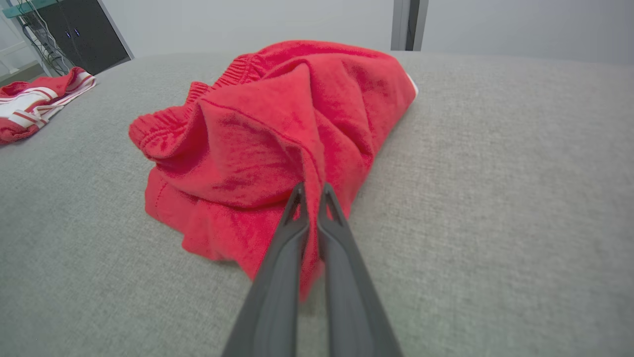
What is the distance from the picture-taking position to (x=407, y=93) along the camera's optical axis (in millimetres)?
186

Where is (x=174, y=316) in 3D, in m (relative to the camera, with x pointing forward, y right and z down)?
(0.116, -0.070, 0.069)

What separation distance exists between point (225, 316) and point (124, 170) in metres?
0.16

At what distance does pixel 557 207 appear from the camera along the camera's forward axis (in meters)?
0.12

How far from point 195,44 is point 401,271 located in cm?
95.0

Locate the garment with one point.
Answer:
(277, 124)

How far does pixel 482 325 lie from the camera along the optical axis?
0.313ft

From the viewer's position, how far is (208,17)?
0.71 m

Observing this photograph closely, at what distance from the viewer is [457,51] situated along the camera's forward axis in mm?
545

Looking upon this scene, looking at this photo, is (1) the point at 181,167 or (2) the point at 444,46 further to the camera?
(2) the point at 444,46

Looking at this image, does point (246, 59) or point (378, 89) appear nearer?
point (378, 89)

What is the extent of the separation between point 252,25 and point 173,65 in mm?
373

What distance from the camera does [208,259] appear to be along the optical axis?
13.2cm

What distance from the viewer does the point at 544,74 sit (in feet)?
0.76

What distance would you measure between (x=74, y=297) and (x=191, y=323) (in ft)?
0.27

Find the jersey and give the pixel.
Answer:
(34, 99)

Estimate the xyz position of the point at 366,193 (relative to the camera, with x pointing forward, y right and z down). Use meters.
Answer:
(0.146, 0.030, 0.011)

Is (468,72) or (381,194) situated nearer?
(381,194)

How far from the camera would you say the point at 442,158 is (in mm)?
159
